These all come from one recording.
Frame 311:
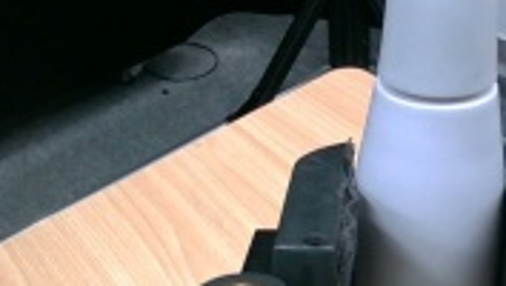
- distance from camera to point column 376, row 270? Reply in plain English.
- The camera sees point column 376, row 270 at a depth of 9.2cm.
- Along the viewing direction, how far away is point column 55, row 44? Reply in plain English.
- Point column 55, row 44 lies at roughly 149.1cm from the camera.
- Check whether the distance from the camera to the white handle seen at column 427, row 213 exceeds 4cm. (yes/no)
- yes
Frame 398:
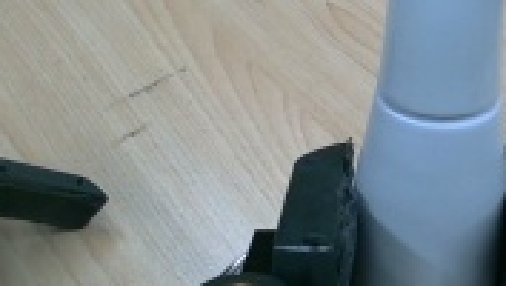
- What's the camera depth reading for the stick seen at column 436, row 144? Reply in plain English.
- In camera coordinates, the stick seen at column 436, row 144 has a depth of 8.1cm.
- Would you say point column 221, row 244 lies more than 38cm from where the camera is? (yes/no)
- no
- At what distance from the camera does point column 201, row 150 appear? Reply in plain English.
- The depth at point column 201, row 150 is 27.3cm.
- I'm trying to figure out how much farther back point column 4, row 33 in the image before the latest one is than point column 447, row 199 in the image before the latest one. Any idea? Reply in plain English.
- Compared with point column 447, row 199 in the image before the latest one, point column 4, row 33 in the image before the latest one is farther from the lens by 132.2cm.
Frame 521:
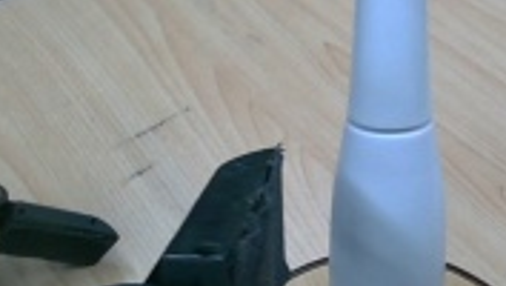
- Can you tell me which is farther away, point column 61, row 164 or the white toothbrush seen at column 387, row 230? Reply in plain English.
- Of point column 61, row 164 and the white toothbrush seen at column 387, row 230, the camera is farther from point column 61, row 164.
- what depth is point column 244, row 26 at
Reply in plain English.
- The distance between the lens and point column 244, row 26 is 35.0cm.
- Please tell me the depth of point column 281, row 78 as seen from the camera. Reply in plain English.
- The camera's distance to point column 281, row 78 comes out to 32.0cm.
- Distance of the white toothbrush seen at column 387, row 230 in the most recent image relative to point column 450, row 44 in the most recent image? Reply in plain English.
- The direct distance between point column 450, row 44 in the most recent image and the white toothbrush seen at column 387, row 230 in the most recent image works out to 25.1cm.
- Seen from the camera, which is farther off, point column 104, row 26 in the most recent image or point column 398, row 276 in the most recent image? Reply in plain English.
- Of the two, point column 104, row 26 in the most recent image and point column 398, row 276 in the most recent image, the farther is point column 104, row 26 in the most recent image.
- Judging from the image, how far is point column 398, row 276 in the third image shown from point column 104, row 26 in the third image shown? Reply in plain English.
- The distance from point column 398, row 276 in the third image shown to point column 104, row 26 in the third image shown is 30.1cm.
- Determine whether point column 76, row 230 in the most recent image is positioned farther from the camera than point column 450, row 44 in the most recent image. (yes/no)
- no
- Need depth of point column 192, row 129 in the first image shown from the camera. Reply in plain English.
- In camera coordinates, point column 192, row 129 in the first image shown has a depth of 155.3cm.
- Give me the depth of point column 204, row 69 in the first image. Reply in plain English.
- Point column 204, row 69 in the first image has a depth from the camera of 174.2cm.
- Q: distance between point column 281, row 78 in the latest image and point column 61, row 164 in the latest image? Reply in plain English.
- Between point column 281, row 78 in the latest image and point column 61, row 164 in the latest image, the distance is 11.1cm.
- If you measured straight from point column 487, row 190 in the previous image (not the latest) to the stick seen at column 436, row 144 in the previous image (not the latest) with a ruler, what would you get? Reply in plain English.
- Straight-line distance, point column 487, row 190 in the previous image (not the latest) to the stick seen at column 436, row 144 in the previous image (not the latest): 1.2cm.
